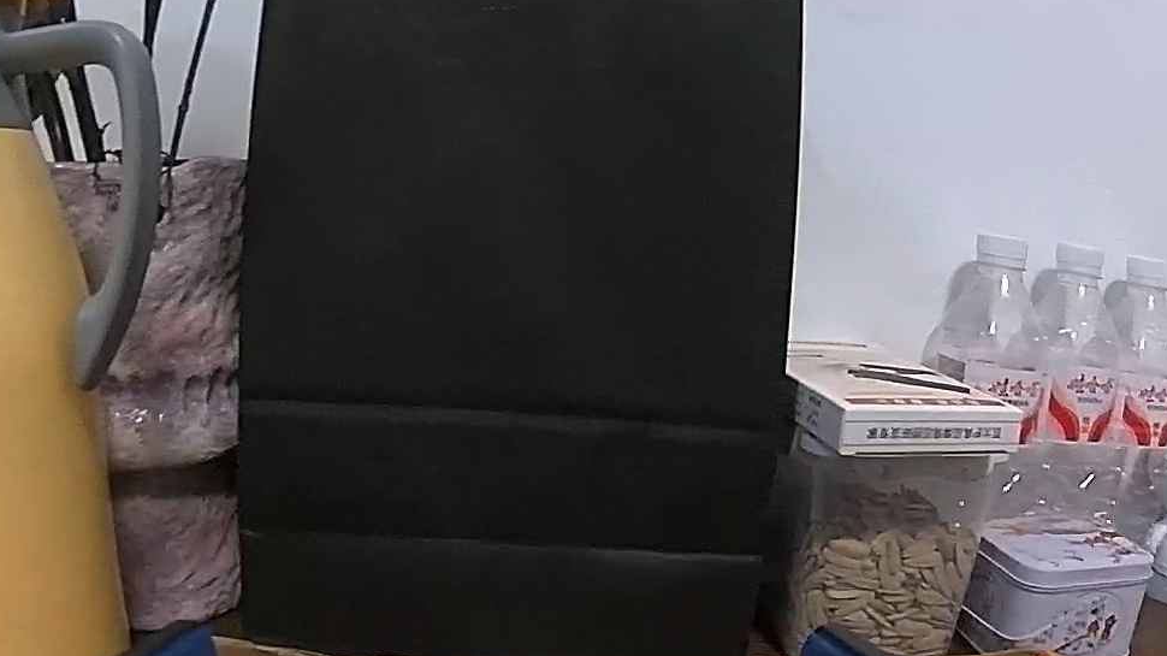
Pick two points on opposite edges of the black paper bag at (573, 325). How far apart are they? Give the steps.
Real span ≈ 25.2 cm
Endpoints: (239, 314), (787, 333)
Span in pixels = √((787 - 239)² + (333 - 314)²) = 548 px
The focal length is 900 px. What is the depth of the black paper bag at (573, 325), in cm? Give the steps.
Depth = focal length · real span / span in pixels = 900 · 25.2 / 548 = 41.4 cm
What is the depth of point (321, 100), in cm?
38.3
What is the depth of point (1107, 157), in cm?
48.1
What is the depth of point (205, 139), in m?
0.483
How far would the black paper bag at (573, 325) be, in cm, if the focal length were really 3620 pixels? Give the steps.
Depth = focal length · real span / span in pixels = 3620 · 25.2 / 548 = 166.5 cm
